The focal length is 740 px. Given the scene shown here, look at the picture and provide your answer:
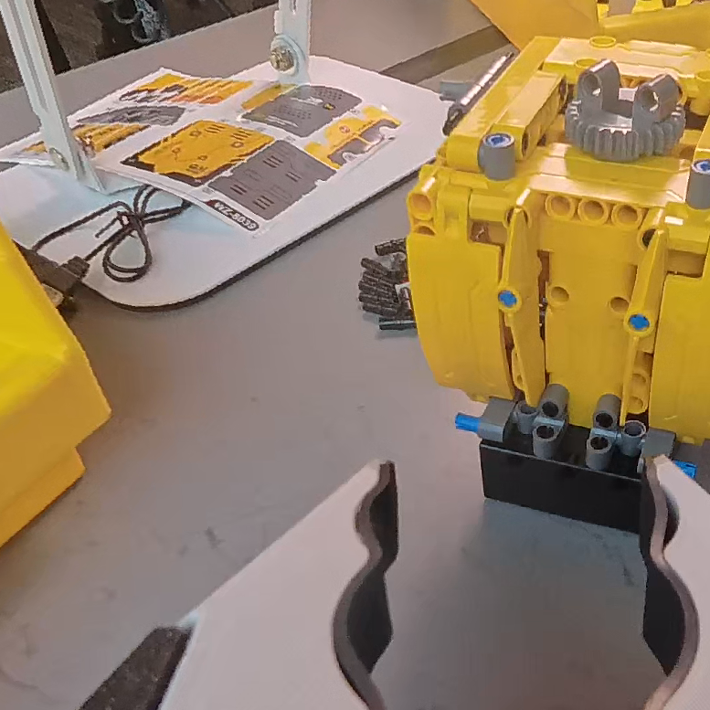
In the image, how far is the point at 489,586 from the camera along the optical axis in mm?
207

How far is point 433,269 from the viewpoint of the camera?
0.195 m

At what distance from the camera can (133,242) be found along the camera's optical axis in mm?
384

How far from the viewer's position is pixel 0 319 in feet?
0.827

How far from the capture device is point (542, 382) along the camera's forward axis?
211 millimetres

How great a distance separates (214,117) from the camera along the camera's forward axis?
45.8cm

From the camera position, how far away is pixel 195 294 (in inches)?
13.65

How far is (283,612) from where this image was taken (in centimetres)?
9.5

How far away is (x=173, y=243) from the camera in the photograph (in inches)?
14.99

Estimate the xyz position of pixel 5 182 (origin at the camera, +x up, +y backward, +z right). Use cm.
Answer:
(7.2, -44.6, -16.1)

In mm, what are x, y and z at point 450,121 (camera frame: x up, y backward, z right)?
(54, -201, 27)
